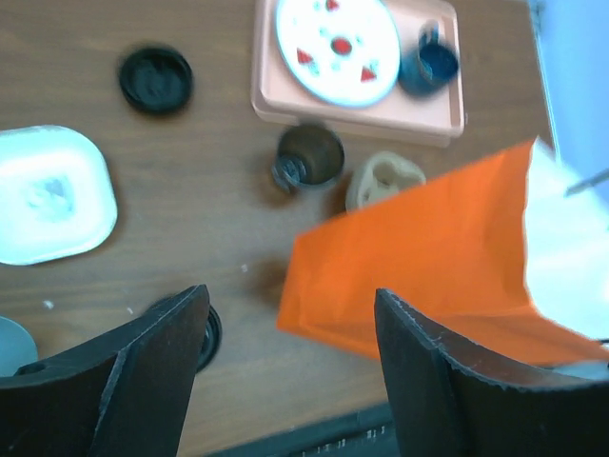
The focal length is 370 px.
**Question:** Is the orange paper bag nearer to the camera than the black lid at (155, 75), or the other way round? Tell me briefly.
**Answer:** The orange paper bag is in front.

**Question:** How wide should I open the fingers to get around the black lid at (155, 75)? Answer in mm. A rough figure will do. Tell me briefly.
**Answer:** I'd put it at 87 mm.

